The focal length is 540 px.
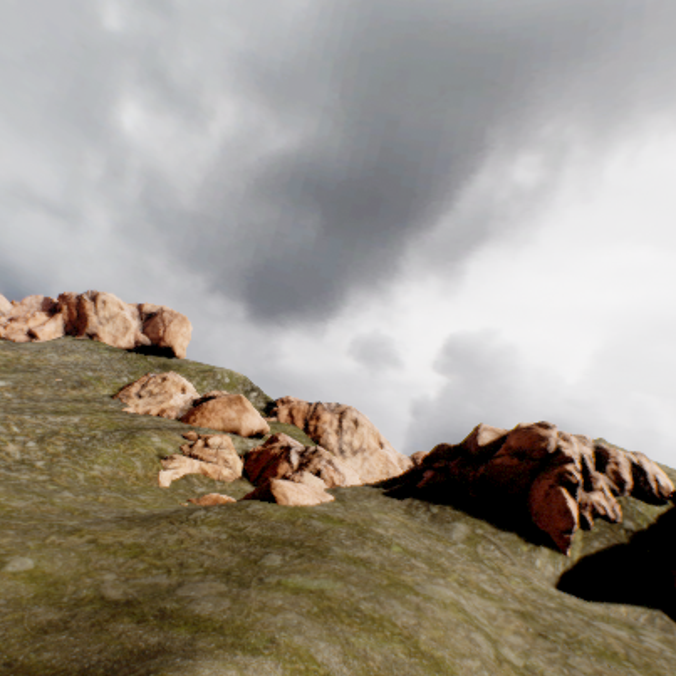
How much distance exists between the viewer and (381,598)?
13.0 m

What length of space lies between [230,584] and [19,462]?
2665cm

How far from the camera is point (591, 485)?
2486 cm

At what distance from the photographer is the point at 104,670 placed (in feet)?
25.0

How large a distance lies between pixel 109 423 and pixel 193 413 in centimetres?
1154

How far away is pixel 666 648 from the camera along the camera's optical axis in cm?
1598

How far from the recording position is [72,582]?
1286 cm

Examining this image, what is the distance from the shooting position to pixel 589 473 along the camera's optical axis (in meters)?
25.1

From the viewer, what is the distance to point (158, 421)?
5270 centimetres

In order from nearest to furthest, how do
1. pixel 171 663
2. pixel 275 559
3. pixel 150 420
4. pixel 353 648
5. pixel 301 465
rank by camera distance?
pixel 171 663, pixel 353 648, pixel 275 559, pixel 301 465, pixel 150 420

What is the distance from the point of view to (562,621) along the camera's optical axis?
1611cm

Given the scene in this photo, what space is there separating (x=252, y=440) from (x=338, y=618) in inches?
1834

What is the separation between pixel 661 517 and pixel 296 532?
17.0 metres

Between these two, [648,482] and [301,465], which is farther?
[301,465]

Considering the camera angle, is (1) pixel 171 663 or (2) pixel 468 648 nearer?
(1) pixel 171 663

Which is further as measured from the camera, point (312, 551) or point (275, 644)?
point (312, 551)

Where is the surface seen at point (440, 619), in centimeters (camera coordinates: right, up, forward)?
(240, -691, 1275)

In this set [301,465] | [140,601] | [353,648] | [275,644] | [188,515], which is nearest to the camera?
[275,644]

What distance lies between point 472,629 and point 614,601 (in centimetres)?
940

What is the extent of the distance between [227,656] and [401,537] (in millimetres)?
12247

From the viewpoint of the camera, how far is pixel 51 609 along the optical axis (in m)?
11.0

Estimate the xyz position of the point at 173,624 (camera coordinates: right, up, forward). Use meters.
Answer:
(-3.37, -5.92, 9.98)

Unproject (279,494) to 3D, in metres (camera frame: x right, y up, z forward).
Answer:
(-2.57, -6.72, 21.84)
